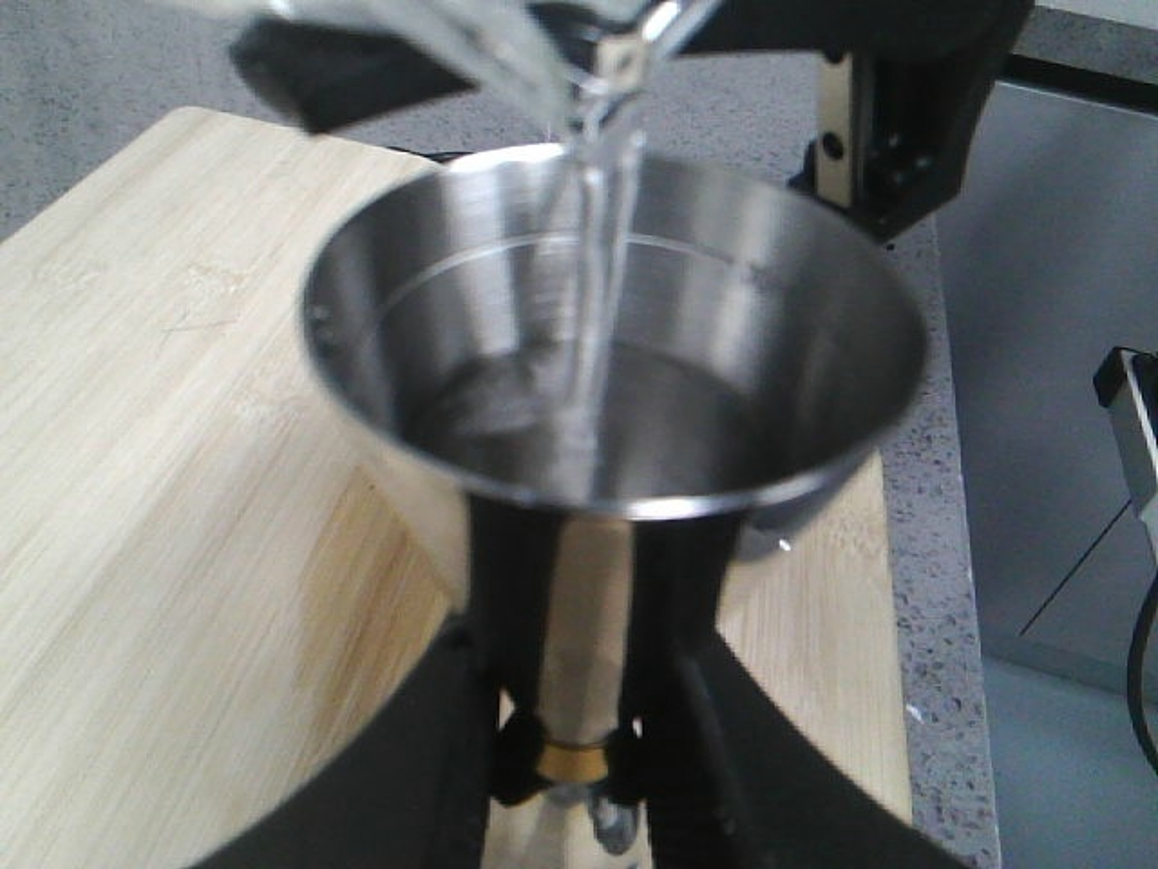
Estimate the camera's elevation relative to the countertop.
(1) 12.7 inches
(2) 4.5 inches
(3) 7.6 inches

(3) 7.6 inches

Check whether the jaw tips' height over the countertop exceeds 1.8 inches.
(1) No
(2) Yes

(2) Yes

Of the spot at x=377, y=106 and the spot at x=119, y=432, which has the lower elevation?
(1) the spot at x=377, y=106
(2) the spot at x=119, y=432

(2) the spot at x=119, y=432

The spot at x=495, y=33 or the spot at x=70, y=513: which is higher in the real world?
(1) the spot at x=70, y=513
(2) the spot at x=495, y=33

(2) the spot at x=495, y=33

